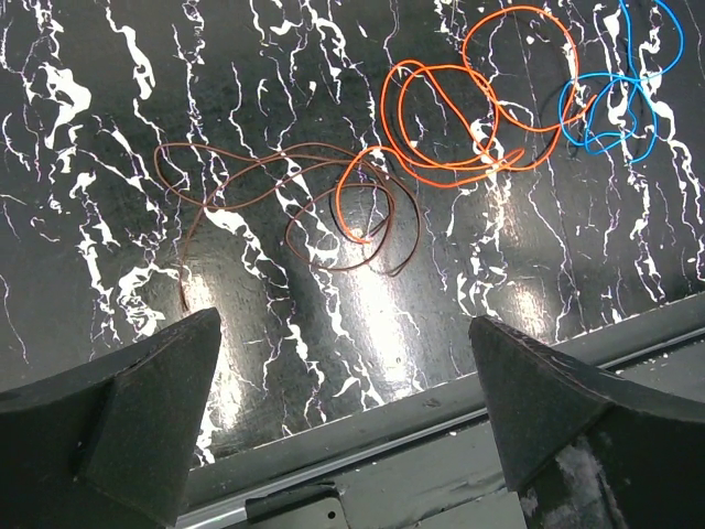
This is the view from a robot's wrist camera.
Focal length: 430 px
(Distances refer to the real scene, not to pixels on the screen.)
The distance of pixel (8, 345) from pixel (320, 61) is about 31 centimeters.
Pixel (9, 354) is at a depth of 30 centimeters.
The actual distance between pixel (321, 346) and pixel (260, 174) is close to 14 centimeters.
The depth of pixel (260, 174) is 32 centimeters.
Pixel (613, 292) appears at a camera distance of 38 centimeters.
In camera coordinates, pixel (321, 346) has a depth of 34 centimeters.
A straight line from pixel (9, 354) to pixel (613, 292) would be 48 centimeters long.
